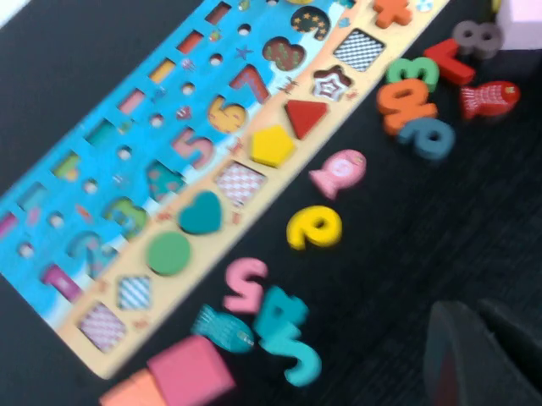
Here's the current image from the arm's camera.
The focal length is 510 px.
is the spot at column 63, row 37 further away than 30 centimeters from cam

yes

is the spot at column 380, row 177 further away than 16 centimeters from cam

yes

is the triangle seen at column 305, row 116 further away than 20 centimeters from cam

yes

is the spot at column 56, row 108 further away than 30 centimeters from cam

yes

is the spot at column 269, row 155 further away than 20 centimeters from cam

yes

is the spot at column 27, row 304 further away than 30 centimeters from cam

yes

